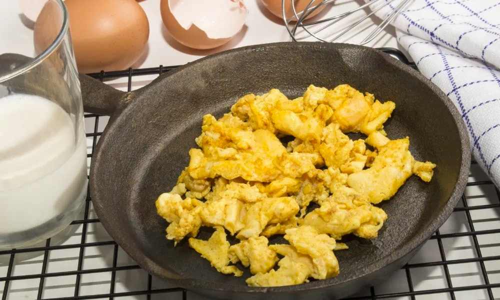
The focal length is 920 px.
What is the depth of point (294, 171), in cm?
42.9
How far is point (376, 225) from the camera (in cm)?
41.4
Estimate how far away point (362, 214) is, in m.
0.406
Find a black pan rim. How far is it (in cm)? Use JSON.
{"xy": [309, 285], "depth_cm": 37.0}
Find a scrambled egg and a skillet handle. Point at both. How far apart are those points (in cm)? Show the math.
Scrambled egg: at (288, 182), depth ≈ 42.7 cm
Skillet handle: at (101, 96), depth ≈ 45.8 cm
Gap across the image ≈ 10.0 cm
Depth gap = 45.8 − 42.7 = 3.1 cm
Total distance = √(gap across the image² + depth gap²) = √(10.0² + 3.1²) = 10.5 cm
